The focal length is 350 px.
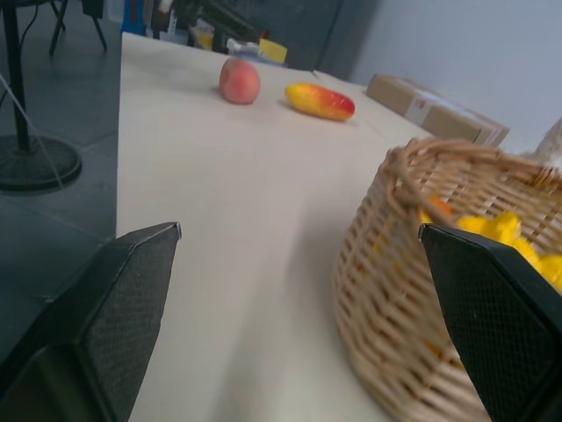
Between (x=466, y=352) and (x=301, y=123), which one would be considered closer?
(x=466, y=352)

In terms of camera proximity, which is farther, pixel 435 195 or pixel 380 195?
pixel 435 195

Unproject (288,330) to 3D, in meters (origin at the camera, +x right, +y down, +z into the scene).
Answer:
(0.007, 0.071, 0.205)

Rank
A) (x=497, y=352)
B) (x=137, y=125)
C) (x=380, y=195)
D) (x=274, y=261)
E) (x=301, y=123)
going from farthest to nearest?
(x=301, y=123), (x=137, y=125), (x=274, y=261), (x=380, y=195), (x=497, y=352)

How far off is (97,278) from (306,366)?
6.13 inches

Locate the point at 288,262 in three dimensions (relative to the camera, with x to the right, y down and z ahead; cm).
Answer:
(0.8, 3.7, 24.9)

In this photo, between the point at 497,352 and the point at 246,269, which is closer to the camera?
the point at 497,352

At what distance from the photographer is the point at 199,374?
0.566 ft

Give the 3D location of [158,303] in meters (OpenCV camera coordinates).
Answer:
(-0.028, 0.022, 0.083)

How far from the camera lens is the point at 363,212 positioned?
0.199 metres

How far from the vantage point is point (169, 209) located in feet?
0.856

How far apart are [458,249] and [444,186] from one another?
221 millimetres

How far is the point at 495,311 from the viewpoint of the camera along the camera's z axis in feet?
0.224

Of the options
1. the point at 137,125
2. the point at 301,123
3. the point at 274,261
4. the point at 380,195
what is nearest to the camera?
the point at 380,195

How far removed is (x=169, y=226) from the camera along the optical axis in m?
0.095

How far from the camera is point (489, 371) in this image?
70 millimetres

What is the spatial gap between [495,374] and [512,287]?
0.061 feet

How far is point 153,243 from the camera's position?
80 millimetres

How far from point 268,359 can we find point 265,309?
32mm

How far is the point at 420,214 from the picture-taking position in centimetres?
14.9

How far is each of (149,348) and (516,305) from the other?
75 mm

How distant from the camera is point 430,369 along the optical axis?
0.152 m
